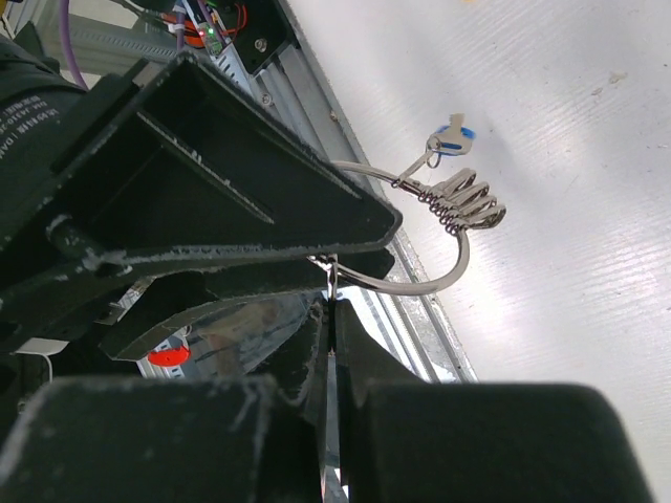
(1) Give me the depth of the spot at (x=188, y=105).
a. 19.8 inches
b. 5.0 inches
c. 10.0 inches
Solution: b.
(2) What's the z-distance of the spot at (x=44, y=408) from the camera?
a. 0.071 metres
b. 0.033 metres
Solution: b.
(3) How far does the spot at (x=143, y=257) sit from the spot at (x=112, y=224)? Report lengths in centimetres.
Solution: 2.2 centimetres
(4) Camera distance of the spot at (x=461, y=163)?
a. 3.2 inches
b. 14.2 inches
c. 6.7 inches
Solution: b.
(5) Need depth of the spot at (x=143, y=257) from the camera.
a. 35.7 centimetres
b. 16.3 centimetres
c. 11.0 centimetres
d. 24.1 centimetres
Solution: c.
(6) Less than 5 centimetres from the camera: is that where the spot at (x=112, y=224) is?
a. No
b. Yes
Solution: a.
